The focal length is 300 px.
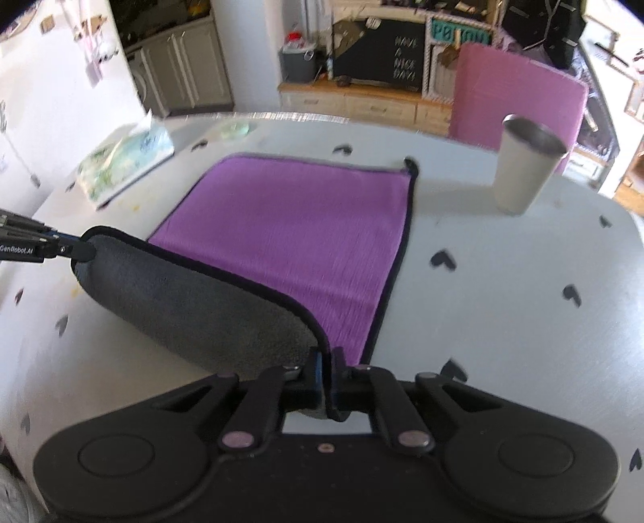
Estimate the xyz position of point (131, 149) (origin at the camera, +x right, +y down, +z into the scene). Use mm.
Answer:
(-324, -214, 383)

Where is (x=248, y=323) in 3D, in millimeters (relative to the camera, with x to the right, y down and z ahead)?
(-44, 24, 159)

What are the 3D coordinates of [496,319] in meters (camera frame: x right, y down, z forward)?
(0.154, 0.037, 0.241)

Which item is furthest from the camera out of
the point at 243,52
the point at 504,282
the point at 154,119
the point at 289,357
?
the point at 243,52

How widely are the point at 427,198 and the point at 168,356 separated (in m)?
0.325

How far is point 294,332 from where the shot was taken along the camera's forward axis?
0.150 meters

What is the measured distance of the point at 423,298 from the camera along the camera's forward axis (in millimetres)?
260

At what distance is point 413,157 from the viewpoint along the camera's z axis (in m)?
0.378

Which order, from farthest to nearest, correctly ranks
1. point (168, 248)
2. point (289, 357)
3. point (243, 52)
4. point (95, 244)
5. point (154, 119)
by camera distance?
point (243, 52), point (154, 119), point (168, 248), point (95, 244), point (289, 357)

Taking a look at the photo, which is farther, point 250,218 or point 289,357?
point 250,218

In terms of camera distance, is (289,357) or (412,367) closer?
(289,357)

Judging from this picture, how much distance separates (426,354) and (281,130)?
0.408m

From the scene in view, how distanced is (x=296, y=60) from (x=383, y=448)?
223.2cm

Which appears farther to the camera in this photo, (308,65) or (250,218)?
(308,65)

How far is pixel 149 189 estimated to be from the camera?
396 mm

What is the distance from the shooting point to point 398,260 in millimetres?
281

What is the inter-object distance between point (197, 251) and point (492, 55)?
1592mm

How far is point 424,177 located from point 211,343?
0.317 meters

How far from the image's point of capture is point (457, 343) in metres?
0.234

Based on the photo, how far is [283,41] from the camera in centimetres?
161.8

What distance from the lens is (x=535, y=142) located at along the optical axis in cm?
26.1

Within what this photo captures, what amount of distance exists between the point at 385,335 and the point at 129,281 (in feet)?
0.709

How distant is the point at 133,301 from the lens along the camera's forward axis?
20.8 centimetres
